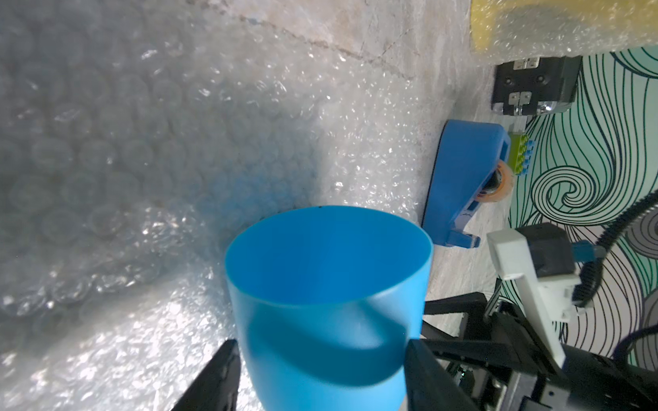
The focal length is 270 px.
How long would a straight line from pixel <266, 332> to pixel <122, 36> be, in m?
Around 0.101 m, point to point.
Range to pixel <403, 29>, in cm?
The depth is 18.2 cm.
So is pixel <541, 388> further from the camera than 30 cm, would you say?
No
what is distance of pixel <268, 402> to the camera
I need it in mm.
Approximately 97 mm.
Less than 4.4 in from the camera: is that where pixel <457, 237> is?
No
